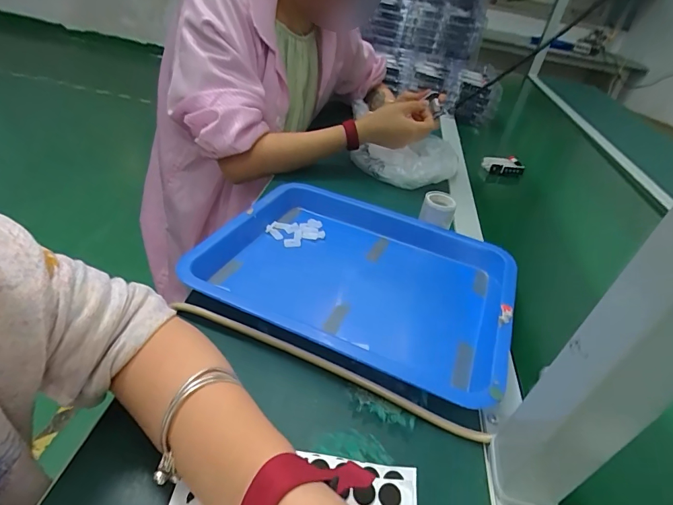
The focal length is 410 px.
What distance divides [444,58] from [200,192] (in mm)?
878

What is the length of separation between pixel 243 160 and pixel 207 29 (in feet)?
0.652

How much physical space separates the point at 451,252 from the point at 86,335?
416 mm

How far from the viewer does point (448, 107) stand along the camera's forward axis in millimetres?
1122

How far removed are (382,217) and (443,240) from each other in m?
0.086

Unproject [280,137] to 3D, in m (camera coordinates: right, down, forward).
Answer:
(-0.091, -0.186, 0.656)

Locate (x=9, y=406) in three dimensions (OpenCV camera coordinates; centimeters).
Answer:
(-19.4, 9.1, 24.1)

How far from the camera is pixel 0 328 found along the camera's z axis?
8.60 inches

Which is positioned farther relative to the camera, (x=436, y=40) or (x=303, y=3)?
(x=436, y=40)

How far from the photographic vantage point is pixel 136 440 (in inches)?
11.30

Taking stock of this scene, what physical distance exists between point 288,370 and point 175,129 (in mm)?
560

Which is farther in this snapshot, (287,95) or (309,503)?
(287,95)

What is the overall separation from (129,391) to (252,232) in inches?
10.42

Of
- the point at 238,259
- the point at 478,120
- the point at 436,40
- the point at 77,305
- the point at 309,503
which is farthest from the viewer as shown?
the point at 436,40

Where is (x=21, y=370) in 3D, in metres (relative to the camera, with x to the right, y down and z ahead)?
(-0.178, 0.067, 0.230)

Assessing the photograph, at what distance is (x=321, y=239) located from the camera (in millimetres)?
536

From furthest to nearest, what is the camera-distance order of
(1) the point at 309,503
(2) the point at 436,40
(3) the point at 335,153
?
(2) the point at 436,40 → (3) the point at 335,153 → (1) the point at 309,503

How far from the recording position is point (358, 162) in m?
0.723

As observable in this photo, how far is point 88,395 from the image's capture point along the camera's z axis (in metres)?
0.271

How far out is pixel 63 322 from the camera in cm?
24.5

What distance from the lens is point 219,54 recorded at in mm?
617

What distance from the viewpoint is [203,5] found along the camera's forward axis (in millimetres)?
606

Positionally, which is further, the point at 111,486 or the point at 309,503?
the point at 111,486
